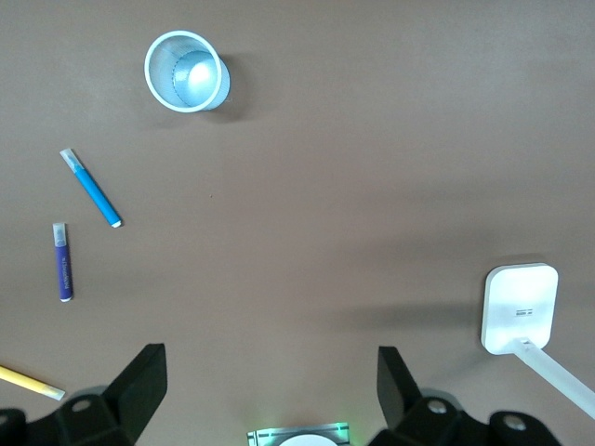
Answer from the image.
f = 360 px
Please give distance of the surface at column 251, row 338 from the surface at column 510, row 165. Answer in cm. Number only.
51.4
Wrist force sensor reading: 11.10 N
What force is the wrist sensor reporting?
11.10 N
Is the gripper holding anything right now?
No, nothing appears to be held.
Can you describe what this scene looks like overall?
A plain grey-brown surface is seen from above, with a light blue cup near the top and three markers on the left side. A flat white object with rounded corners and a long pale strip attached is on the right. Two black gripper fingers reach in from the bottom, with a partly visible greenish, shiny item between them at the edge.
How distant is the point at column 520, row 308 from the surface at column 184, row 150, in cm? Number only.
61.5
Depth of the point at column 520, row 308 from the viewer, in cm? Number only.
61.6
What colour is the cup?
Light blue.
